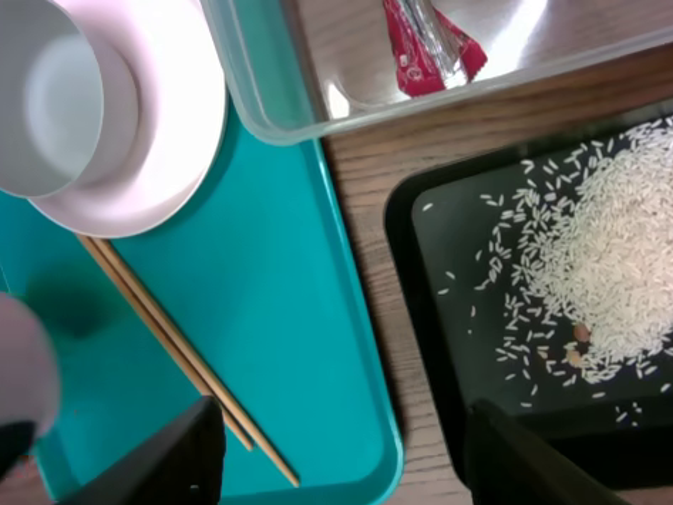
What's the distance between the gripper's fingertips and the foil wrapper at pixel (426,41)?
(a) 10.1 cm
(b) 20.5 cm
(b)
How far past the fingertips, in the pointing direction, is the rice at pixel (662,243)?
(a) 4.0 cm
(b) 7.9 cm
(c) 2.1 cm
(d) 15.3 cm
(d)
Robot, how far are your fingertips from the black tray at pixel (463,327)?
(a) 5.6 cm
(b) 3.0 cm
(c) 10.7 cm
(d) 20.2 cm
(d)
Operator check: the teal tray at pixel (305,313) left or right of TCP?
(a) right
(b) left
(b)
To center the gripper on the rice at pixel (662,243), go left or right?
(a) right
(b) left
(a)
What is the depth gap between the gripper fingertips and the teal tray at pixel (305,313), along the approach direction only?
(a) 28.0 cm
(b) 40.9 cm
(c) 19.1 cm
(d) 59.9 cm
(c)
